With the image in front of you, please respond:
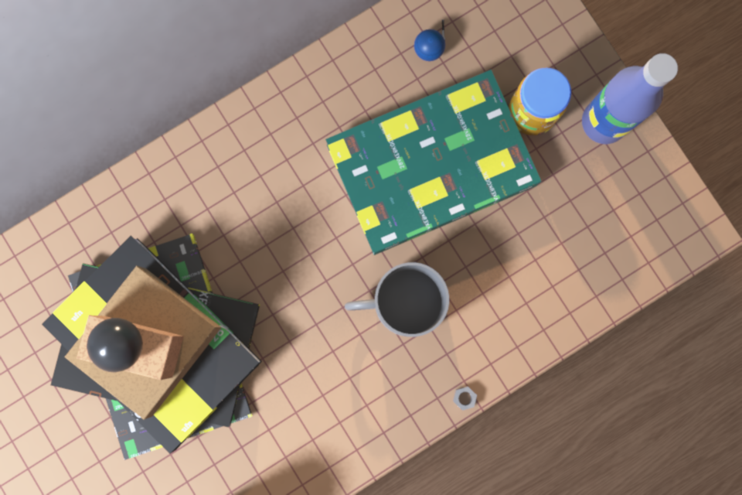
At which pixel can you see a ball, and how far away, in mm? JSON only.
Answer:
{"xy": [429, 45], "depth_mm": 1127}

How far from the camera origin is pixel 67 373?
1104 millimetres

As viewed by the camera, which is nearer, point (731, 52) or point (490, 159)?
point (490, 159)

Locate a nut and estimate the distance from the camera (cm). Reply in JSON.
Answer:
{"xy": [472, 398], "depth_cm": 111.0}

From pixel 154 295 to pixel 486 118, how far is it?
0.45 m

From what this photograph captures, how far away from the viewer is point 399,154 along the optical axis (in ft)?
3.66

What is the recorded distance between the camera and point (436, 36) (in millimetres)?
1129

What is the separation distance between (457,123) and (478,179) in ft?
0.25

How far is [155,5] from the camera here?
4.201ft

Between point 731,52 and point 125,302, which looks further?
point 731,52

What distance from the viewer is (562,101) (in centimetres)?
105.8

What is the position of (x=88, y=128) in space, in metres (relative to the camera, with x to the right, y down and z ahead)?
(-0.481, -0.203, 1.545)

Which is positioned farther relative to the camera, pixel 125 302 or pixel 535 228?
pixel 535 228

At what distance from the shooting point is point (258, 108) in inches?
45.65

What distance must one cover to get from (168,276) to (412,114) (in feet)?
1.17

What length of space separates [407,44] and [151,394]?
0.54 m

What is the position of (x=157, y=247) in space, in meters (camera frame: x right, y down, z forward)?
(-0.267, 0.000, 1.132)

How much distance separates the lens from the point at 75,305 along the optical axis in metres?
1.08

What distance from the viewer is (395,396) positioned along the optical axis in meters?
1.12
